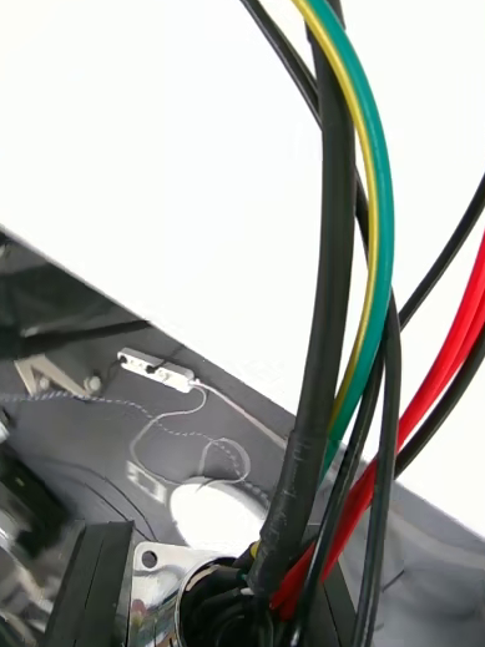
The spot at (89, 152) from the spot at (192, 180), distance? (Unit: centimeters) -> Approximately 8.8 centimeters
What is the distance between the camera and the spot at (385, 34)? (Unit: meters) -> Approximately 0.205 meters
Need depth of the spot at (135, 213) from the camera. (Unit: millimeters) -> Approximately 330 millimeters
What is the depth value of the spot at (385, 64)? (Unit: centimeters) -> Approximately 21.0 centimeters
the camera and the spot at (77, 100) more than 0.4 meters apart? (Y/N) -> N
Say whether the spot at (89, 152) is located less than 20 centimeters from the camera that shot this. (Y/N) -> N
